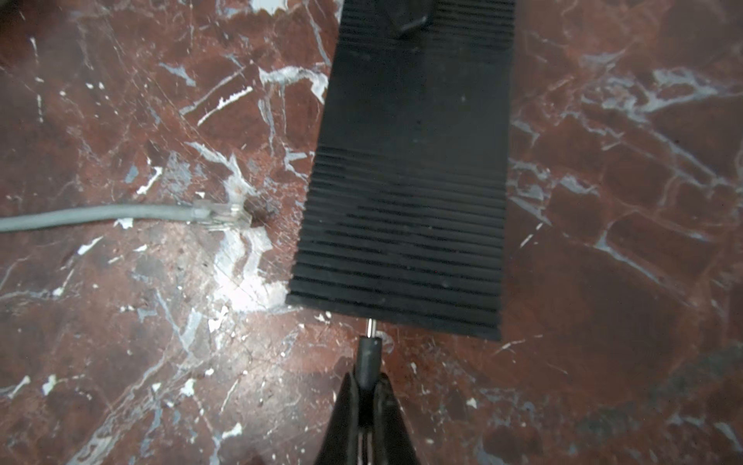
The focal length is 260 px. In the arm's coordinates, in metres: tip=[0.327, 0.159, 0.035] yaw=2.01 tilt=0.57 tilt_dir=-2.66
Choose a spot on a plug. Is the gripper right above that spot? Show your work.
Plug: at (369, 356)
Spot straight below the gripper: (360, 357)
Gap right in the picture ≈ 0.004 m
Gap up in the picture ≈ 0.014 m
Picture right, in the arm's axes = (cos(yaw), sin(yaw)) = (cos(2.01), sin(2.01)) = (-0.425, 0.905)
Picture up, in the arm's axes = (-sin(yaw), cos(yaw)) = (-0.905, -0.425)
Move = gap right · picture right + gap up · picture up = 0.004 · (-0.425, 0.905) + 0.014 · (-0.905, -0.425) = (-0.014, -0.002) m
Goal = tip + move = (0.327, 0.159) + (-0.014, -0.002) = (0.313, 0.157) m
Distance to move = √((-0.014)² + (-0.002)²) = 0.014 m
Lined up (within 0.02 m)? 0.014 < 0.02, so yes
